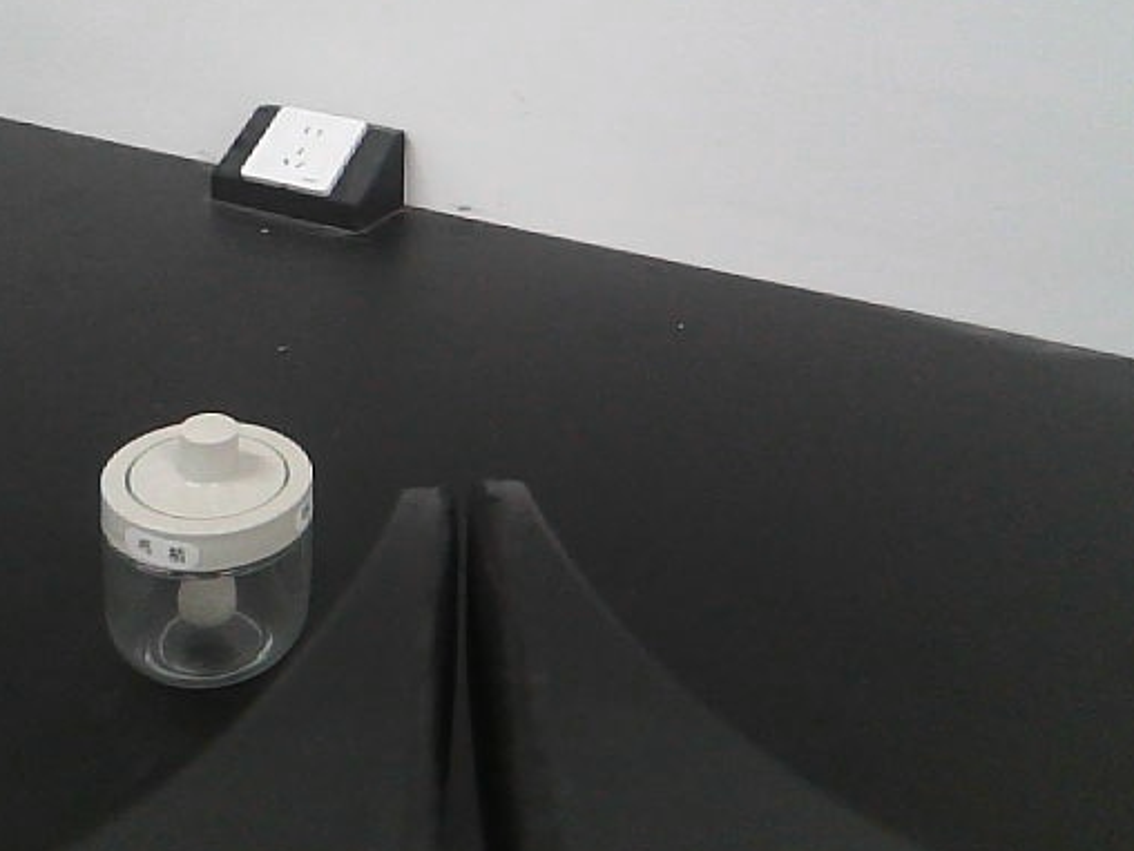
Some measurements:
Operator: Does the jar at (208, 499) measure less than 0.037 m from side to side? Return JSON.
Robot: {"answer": false}
